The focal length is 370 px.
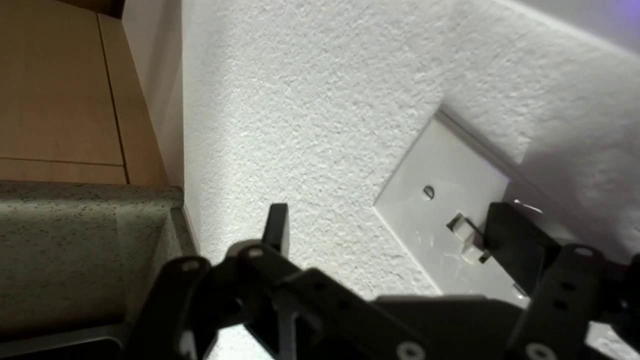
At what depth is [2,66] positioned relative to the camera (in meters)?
0.612

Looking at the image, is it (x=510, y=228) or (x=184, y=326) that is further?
(x=510, y=228)

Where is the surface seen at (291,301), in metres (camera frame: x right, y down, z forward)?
(-0.007, 0.029, 0.090)

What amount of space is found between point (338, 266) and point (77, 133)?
0.516 m

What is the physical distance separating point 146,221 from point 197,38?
0.261 m

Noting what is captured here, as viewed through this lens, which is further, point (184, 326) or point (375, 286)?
point (375, 286)

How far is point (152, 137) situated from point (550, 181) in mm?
631

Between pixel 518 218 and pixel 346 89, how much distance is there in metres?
0.151

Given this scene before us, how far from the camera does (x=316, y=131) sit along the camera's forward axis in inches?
11.01

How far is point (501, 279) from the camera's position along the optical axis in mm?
160

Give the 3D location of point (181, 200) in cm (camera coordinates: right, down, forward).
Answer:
(-19.5, 2.7, 50.8)

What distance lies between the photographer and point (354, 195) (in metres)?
0.242

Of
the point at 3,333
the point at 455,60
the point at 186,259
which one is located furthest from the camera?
the point at 3,333

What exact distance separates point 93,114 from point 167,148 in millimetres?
149

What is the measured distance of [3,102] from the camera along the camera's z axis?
0.546 meters

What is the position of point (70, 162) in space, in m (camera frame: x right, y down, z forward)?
(-0.352, -0.026, 0.513)

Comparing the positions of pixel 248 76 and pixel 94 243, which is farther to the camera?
pixel 94 243

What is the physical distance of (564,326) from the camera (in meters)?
0.077

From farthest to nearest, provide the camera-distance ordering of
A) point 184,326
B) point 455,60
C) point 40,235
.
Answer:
point 40,235 → point 455,60 → point 184,326

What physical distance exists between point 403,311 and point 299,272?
2.8 centimetres

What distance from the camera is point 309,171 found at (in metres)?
0.284

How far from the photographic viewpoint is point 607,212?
5.39 inches

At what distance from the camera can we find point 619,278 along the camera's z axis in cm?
11.1
